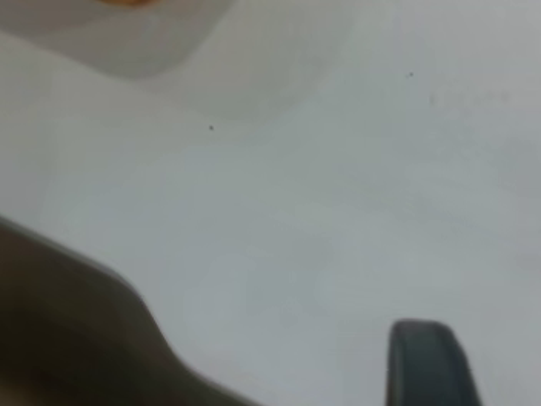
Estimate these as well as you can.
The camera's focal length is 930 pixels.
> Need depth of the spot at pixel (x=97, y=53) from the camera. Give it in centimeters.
approximately 45.9 cm
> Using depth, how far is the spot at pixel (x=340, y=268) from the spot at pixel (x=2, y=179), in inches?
approximately 6.4 in
